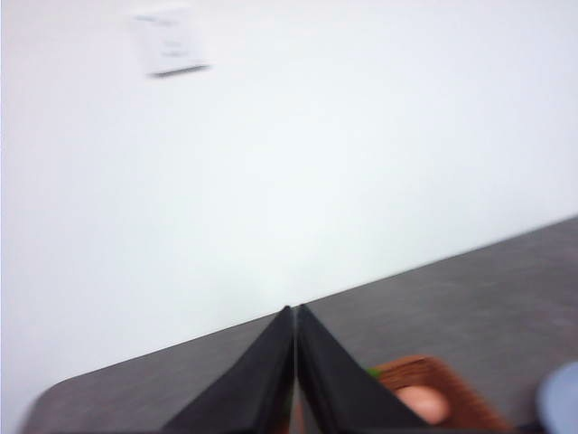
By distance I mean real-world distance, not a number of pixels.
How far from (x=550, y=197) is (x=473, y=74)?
0.361m

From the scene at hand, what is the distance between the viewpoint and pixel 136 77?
64.9 cm

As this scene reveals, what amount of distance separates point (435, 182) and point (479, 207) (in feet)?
0.433

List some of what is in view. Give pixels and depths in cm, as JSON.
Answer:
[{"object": "basket", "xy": [452, 398], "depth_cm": 49.2}, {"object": "tan ball", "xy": [424, 403], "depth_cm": 48.1}]

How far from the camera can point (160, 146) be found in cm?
68.1

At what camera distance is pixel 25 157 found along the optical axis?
2.080 ft

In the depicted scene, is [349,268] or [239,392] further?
[349,268]

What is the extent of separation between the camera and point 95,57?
62.8 centimetres

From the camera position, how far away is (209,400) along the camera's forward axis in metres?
0.075

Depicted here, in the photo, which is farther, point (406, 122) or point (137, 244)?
point (406, 122)

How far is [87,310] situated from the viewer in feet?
2.335

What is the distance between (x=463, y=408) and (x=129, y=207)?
570 millimetres

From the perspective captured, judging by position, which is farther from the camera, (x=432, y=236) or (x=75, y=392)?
(x=432, y=236)

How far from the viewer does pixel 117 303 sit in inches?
28.51

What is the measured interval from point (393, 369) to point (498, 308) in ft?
0.935

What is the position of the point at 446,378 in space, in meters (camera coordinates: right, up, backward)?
(0.184, -0.196, -0.503)

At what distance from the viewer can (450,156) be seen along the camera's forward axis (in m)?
0.839

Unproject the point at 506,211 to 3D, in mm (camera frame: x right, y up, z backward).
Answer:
(469, 14, -919)
